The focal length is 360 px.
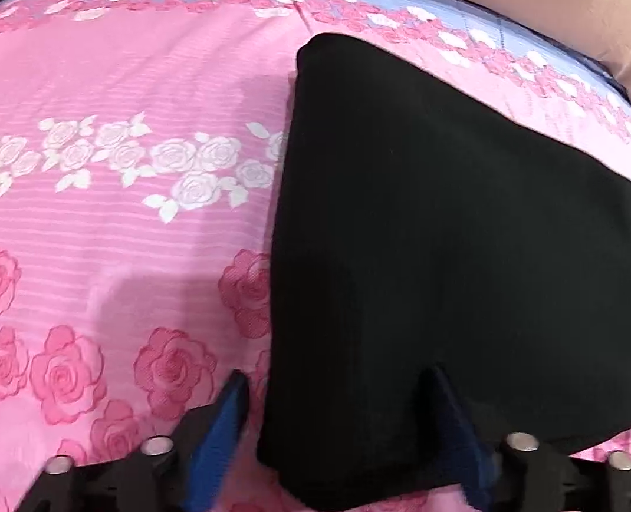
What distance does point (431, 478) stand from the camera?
0.347 ft

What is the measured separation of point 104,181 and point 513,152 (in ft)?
0.743

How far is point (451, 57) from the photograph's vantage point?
332mm

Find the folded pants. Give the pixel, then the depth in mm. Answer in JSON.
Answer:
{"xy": [458, 261], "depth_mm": 138}

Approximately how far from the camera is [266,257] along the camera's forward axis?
166mm

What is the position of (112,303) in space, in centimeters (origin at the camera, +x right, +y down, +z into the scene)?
(-8.9, 1.9, 14.0)

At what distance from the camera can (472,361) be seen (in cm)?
12.5

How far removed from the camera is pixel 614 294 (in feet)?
0.524

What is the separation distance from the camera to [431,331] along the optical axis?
0.125 m

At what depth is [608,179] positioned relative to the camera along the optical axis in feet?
0.635

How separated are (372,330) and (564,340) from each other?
9.9 cm

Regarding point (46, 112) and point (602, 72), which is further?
point (602, 72)

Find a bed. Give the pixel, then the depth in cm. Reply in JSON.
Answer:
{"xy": [45, 261], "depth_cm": 14.1}

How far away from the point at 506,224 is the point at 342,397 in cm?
10.9

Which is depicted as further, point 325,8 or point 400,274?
point 325,8

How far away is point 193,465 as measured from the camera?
0.068 meters

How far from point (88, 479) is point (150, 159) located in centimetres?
16.3

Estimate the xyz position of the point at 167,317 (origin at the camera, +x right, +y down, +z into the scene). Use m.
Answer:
(-0.063, 0.025, 0.143)

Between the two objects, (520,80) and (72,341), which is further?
(520,80)
